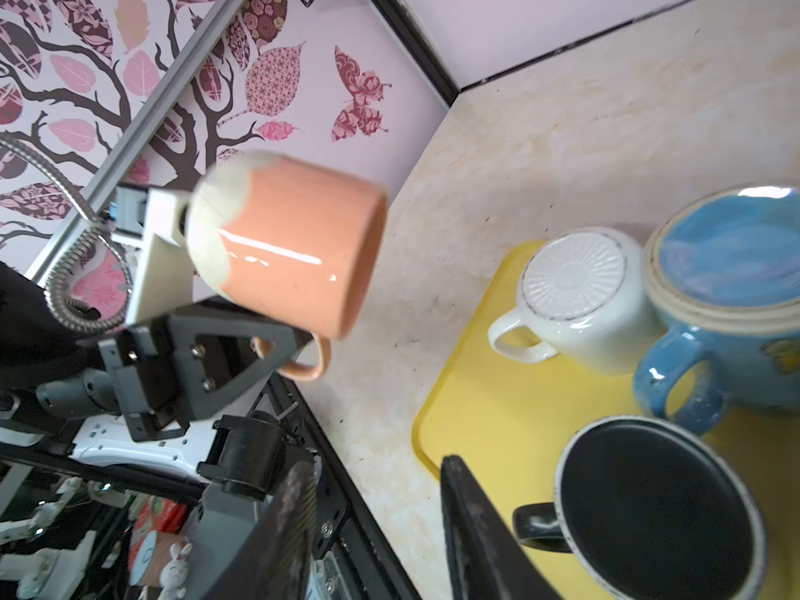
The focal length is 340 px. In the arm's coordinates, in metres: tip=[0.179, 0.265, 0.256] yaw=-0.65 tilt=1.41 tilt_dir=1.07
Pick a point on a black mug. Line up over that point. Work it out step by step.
Black mug: pixel (655, 513)
Going straight down, the gripper lands at: (586, 574)
Error right in the picture ≈ 0.040 m
Error up in the picture ≈ 0.015 m
Picture right, in the arm's axes = (cos(yaw), sin(yaw)) = (cos(-0.65), sin(-0.65)) = (0.796, -0.605)
Picture up, in the arm's axes = (-sin(yaw), cos(yaw)) = (0.605, 0.796)
Move = error right · picture right + error up · picture up = 0.040 · (0.796, -0.605) + 0.015 · (0.605, 0.796) = (0.041, -0.012) m
Goal = tip + move = (0.179, 0.265) + (0.041, -0.012) = (0.220, 0.253) m
Length of the move = √(0.041² + (-0.012)²) = 0.043 m
Already lined up (within 0.02 m)? 0.043 ≥ 0.02, so no
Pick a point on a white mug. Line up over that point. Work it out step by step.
White mug: pixel (582, 309)
Going straight down, the gripper lands at: (586, 574)
Error right in the picture ≈ 0.061 m
Error up in the picture ≈ 0.130 m
Picture right, in the arm's axes = (cos(yaw), sin(yaw)) = (cos(-0.65), sin(-0.65)) = (0.796, -0.605)
Picture up, in the arm's axes = (-sin(yaw), cos(yaw)) = (0.605, 0.796)
Move = error right · picture right + error up · picture up = 0.061 · (0.796, -0.605) + 0.130 · (0.605, 0.796) = (0.127, 0.067) m
Goal = tip + move = (0.179, 0.265) + (0.127, 0.067) = (0.306, 0.332) m
Length of the move = √(0.127² + 0.067²) = 0.144 m
Already lined up (within 0.02 m)? 0.144 ≥ 0.02, so no
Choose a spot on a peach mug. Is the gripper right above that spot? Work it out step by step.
Peach mug: pixel (293, 257)
Going straight down, the gripper lands at: (586, 574)
Error right in the picture ≈ -0.022 m
Error up in the picture ≈ 0.090 m
Picture right, in the arm's axes = (cos(yaw), sin(yaw)) = (cos(-0.65), sin(-0.65)) = (0.796, -0.605)
Picture up, in the arm's axes = (-sin(yaw), cos(yaw)) = (0.605, 0.796)
Move = error right · picture right + error up · picture up = -0.022 · (0.796, -0.605) + 0.090 · (0.605, 0.796) = (0.037, 0.085) m
Goal = tip + move = (0.179, 0.265) + (0.037, 0.085) = (0.216, 0.350) m
Length of the move = √(0.037² + 0.085²) = 0.093 m
Lined up (within 0.02 m)? 0.093 ≥ 0.02, so no
